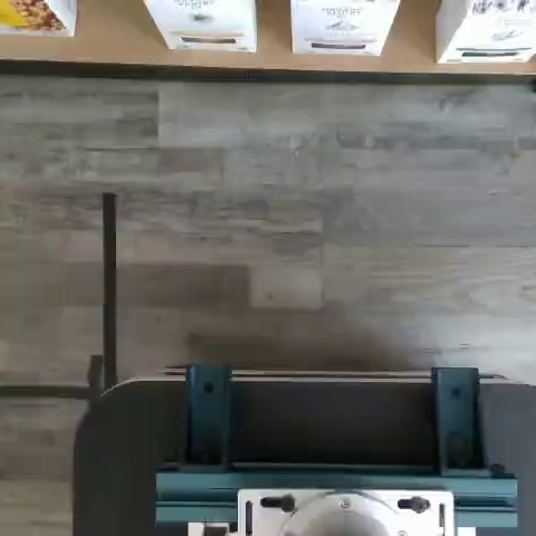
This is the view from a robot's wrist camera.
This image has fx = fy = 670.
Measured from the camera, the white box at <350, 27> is 0.812 metres away.
